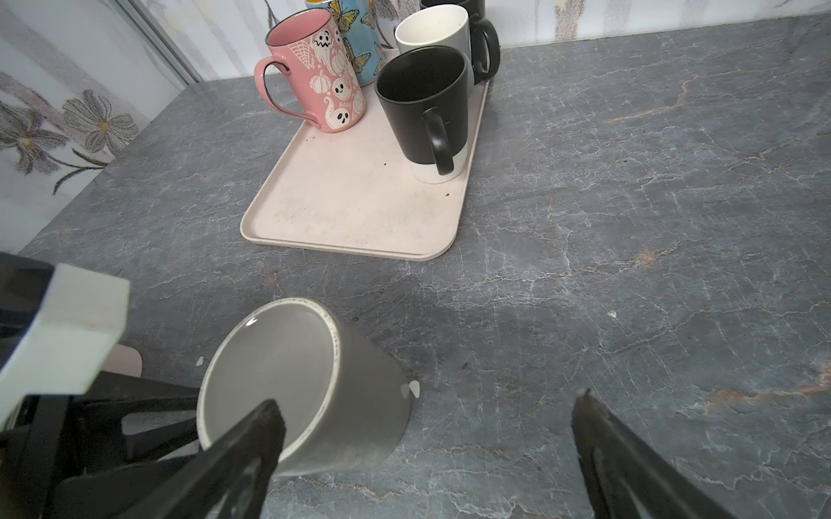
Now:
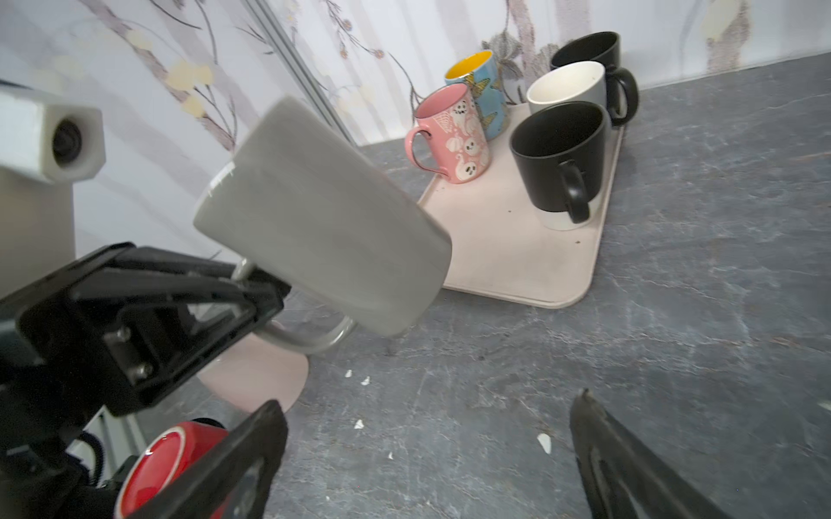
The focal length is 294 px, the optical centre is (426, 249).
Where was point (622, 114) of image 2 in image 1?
[487, 69]
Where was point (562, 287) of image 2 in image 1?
[432, 239]
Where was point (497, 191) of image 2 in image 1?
[373, 142]
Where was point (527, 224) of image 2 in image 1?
[402, 177]
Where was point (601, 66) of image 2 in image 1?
[466, 12]
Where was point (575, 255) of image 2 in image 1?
[444, 208]
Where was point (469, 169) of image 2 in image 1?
[341, 116]
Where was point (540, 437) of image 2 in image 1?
[411, 385]
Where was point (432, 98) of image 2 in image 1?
[288, 22]
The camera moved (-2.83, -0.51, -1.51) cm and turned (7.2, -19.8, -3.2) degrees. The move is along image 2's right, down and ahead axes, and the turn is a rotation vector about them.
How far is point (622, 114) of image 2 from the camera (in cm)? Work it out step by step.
In image 1: (487, 69)
Lens distortion: small, but non-square pixels can throw off triangulation
Depth ≈ 37.0 cm
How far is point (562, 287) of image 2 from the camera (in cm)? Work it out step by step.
In image 1: (432, 239)
Lens distortion: small
Corrected for the turn = (432, 239) rotated by (-7.2, 19.8, 3.2) degrees = (539, 280)
Shift in x = 539 - 562 = -23 px
Pixels from centre = 539 - 426 = 113 px
Depth = (focal length * move right - pixels from centre * move ahead) / shift = (294 * (-2.83) - 113 * (-1.51)) / (-23) = (-832.02 - (-170.63)) / (-23) = -661.39 / (-23) = 28.8 cm
